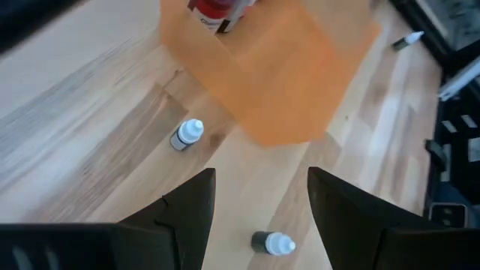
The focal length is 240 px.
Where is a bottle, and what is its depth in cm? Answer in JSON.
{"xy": [187, 134], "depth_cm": 18.7}
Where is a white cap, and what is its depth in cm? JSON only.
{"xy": [280, 246], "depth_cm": 19.6}
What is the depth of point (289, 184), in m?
0.268
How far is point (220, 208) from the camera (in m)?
0.222
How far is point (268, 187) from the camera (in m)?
0.253
